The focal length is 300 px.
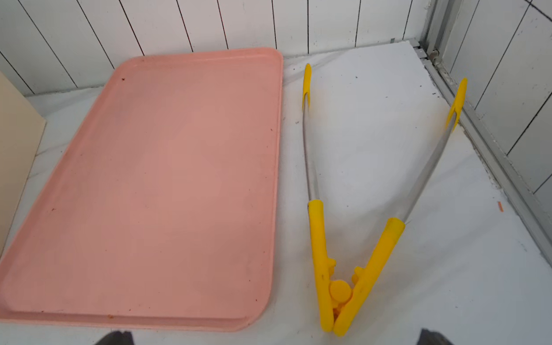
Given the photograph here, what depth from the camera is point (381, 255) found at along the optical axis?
235 millimetres

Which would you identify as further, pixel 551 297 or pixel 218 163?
pixel 218 163

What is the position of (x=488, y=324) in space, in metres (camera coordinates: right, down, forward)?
(0.161, 0.108, 0.224)

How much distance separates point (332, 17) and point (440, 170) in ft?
0.89

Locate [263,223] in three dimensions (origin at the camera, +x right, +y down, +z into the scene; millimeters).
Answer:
(-13, 47, 291)

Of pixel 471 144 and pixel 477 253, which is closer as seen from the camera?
pixel 477 253

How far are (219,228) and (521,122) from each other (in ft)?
1.19

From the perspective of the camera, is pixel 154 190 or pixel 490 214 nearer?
pixel 490 214

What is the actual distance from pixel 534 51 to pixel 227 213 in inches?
14.63

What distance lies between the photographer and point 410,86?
0.40 m

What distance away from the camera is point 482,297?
0.773 ft

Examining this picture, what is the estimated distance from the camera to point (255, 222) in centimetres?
29.2

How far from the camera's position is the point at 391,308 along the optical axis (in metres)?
0.24

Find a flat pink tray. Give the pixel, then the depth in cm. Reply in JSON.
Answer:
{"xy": [160, 188], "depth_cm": 32.9}

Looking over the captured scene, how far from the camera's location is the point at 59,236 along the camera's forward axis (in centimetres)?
30.7

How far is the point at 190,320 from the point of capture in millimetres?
245

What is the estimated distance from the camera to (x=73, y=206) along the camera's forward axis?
1.077ft

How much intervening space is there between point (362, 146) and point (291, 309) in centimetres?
18.6
